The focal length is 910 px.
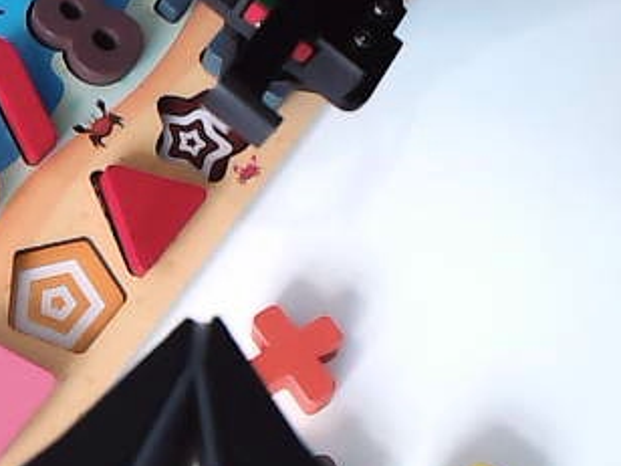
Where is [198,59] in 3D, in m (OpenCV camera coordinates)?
(-0.043, -0.066, 0.344)

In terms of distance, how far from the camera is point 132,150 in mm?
322

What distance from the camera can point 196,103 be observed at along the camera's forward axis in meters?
0.338

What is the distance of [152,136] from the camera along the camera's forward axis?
12.87 inches

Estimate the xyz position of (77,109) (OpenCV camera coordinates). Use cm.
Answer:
(-8.3, -4.4, 31.9)

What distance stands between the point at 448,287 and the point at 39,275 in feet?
0.471

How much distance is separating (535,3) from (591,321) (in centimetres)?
14.8

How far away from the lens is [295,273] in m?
0.323

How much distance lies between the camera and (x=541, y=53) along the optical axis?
392mm

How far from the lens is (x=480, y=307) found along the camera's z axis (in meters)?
0.332

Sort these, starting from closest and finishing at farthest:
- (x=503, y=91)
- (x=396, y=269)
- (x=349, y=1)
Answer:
(x=349, y=1) < (x=396, y=269) < (x=503, y=91)

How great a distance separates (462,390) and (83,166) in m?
0.151

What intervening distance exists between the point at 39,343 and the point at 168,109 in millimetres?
99

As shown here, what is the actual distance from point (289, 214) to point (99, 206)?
68mm

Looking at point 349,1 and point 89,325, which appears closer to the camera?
point 349,1

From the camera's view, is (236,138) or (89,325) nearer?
(89,325)

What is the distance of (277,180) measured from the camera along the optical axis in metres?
0.337

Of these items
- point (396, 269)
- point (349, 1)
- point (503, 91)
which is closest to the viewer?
point (349, 1)

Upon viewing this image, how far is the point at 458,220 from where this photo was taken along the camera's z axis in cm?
34.6

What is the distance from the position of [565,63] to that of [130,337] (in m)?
0.219

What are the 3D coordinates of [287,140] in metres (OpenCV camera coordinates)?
(-0.009, -0.035, 0.345)

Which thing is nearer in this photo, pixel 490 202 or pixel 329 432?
pixel 329 432

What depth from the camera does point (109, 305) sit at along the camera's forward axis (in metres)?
0.300
